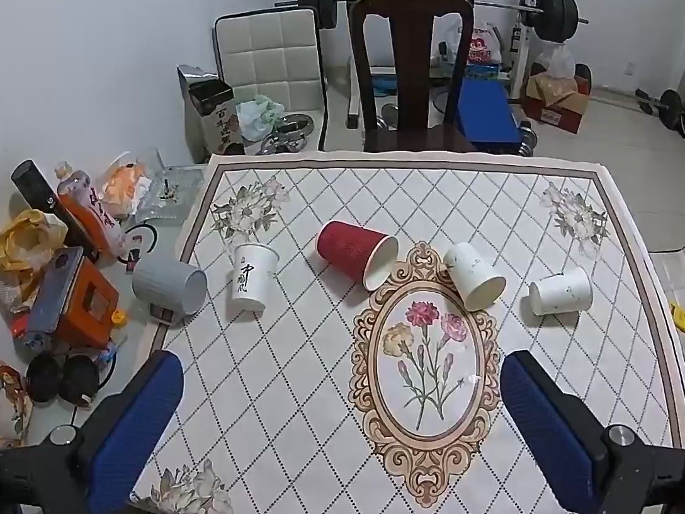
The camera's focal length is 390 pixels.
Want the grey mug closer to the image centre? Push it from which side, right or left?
left
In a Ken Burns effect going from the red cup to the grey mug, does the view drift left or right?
left
